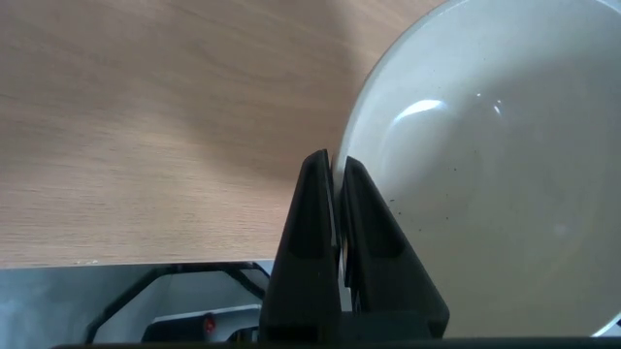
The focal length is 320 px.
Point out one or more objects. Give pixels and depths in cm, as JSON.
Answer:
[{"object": "large bowl", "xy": [485, 194], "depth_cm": 15.7}]

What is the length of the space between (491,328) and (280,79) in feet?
0.53

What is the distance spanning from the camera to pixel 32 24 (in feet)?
0.40

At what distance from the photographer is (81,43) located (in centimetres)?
13.1

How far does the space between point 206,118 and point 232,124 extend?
14 millimetres

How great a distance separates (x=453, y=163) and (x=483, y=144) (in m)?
0.02

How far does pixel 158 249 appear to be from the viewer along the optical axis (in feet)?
0.46

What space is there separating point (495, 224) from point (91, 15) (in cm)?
20.8

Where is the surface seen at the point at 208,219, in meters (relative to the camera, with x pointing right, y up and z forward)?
(-0.050, -0.021, 0.154)

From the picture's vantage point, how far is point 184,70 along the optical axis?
15.4cm

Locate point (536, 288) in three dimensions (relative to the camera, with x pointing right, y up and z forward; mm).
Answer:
(101, -50, 139)

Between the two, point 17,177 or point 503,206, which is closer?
point 17,177

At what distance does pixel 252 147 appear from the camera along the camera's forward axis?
0.17 m

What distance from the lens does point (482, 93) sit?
14.8 centimetres

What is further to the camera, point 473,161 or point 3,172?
point 473,161

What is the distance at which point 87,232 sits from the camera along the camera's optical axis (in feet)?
0.41

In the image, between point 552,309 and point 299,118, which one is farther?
point 299,118

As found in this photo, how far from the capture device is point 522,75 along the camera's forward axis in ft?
0.46
